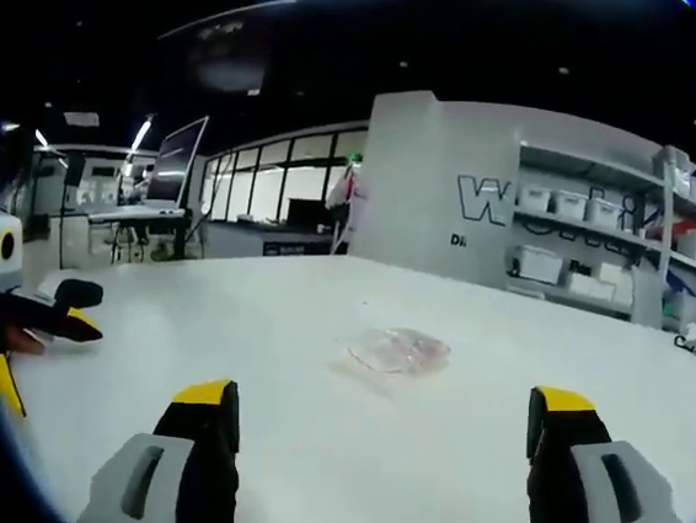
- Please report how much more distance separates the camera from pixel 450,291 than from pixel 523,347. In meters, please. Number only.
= 0.413
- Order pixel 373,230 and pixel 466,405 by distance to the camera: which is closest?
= pixel 466,405
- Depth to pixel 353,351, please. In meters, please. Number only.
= 0.301
